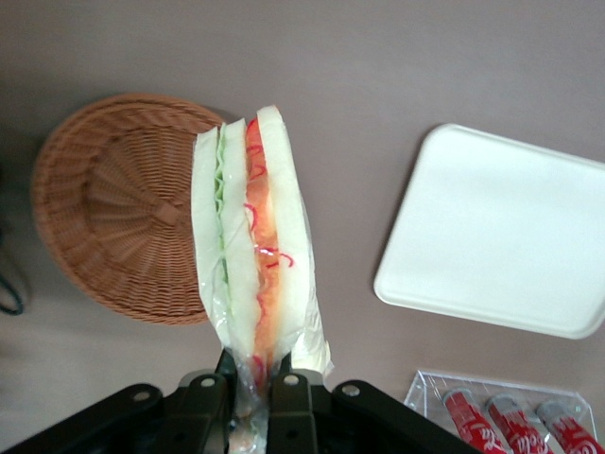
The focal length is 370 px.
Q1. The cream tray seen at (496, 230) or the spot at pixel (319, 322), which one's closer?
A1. The spot at pixel (319, 322).

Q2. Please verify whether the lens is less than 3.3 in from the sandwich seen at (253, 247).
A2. No.

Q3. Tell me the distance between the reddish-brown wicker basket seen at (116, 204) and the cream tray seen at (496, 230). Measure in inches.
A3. 20.4 in.

